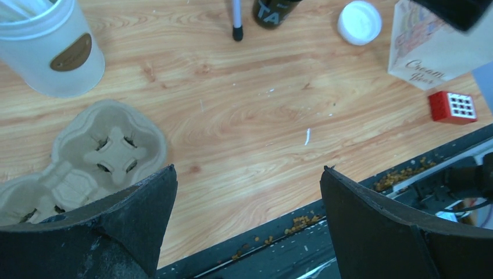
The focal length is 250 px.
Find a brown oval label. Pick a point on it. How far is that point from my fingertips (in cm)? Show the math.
Where the fingertips would meet: at (248, 171), depth ≈ 14.9 cm
Brown oval label: at (69, 60), depth ≈ 29.2 cm
Forward = object depth − fingertip depth = 29.2 − 14.9 = 14.3 cm
Right of the fingertips ≈ -21.2 cm
Down from the fingertips ≈ -11.3 cm
Distance = √(forward² + right² + down²) = √(14.3² + (-21.2)² + (-11.3)²) = 28.0 cm
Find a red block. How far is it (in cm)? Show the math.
Position in the image: (450, 104)
Opposite edges: (429, 104), (475, 111)
Apparent span = √((475 − 429)² + (111 − 104)²) = 47 px
True span ≈ 10.3 cm
Distance = focal length × true span / apparent span = 250 × 10.3 / 47 = 54.8 cm
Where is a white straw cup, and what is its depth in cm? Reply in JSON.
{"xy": [50, 52], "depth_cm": 26.4}
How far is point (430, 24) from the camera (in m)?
0.489
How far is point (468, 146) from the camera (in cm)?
60.9
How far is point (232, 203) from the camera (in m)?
0.390
